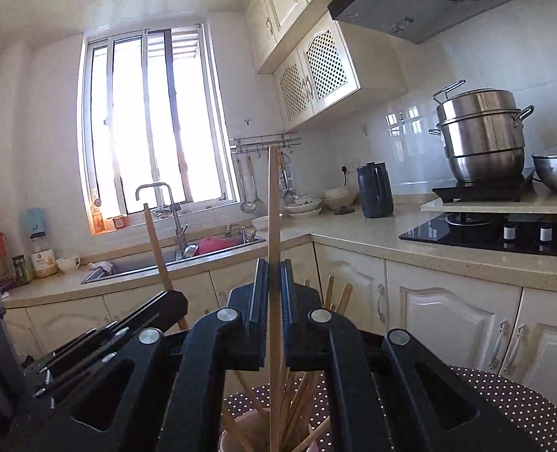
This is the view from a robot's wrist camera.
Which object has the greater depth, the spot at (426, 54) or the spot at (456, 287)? The spot at (426, 54) is farther.
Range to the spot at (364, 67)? Depth: 0.87 m.
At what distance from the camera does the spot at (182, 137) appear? Looks like 1.44 m.
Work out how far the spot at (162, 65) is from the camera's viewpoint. It's 1.33 m away.
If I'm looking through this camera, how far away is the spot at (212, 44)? I'd say 1.34 m.
